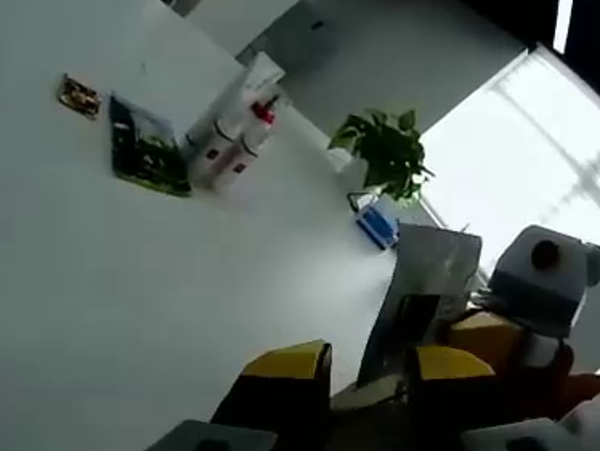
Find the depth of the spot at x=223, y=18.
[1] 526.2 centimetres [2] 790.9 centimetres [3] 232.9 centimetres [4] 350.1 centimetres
[3] 232.9 centimetres
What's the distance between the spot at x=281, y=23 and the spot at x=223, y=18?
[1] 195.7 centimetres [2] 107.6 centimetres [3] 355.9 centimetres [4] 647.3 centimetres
[2] 107.6 centimetres
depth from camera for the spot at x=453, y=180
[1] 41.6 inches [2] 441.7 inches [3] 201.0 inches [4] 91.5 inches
[4] 91.5 inches
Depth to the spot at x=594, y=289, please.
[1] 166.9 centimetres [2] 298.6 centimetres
[1] 166.9 centimetres
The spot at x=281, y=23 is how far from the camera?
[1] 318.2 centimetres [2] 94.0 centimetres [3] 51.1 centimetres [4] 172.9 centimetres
[1] 318.2 centimetres
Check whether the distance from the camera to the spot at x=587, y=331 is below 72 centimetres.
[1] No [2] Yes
[1] No
